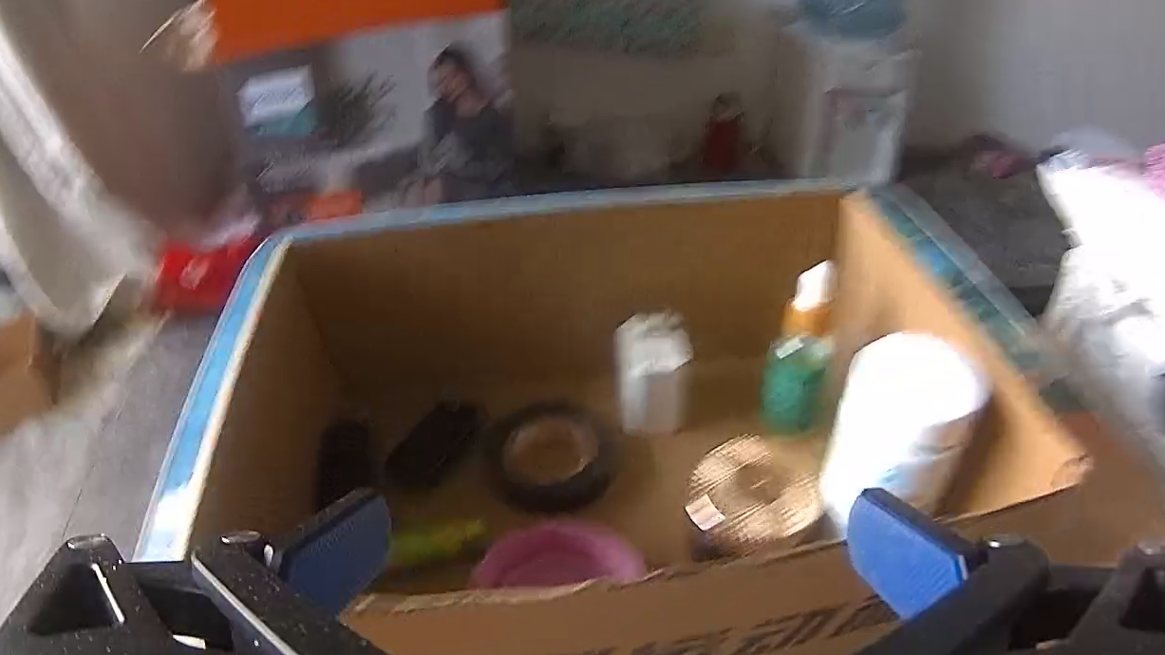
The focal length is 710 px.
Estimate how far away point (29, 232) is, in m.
1.022
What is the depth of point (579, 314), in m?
0.399
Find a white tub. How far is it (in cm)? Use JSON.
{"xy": [903, 433], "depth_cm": 25.1}
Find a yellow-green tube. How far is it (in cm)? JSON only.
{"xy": [432, 537], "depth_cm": 31.3}
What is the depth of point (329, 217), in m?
1.108
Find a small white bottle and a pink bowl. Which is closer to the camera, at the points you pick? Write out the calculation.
Small white bottle: at (651, 371), depth ≈ 36.2 cm
Pink bowl: at (555, 556), depth ≈ 30.6 cm
Compare the depths: 30.6 < 36.2
Closer: pink bowl
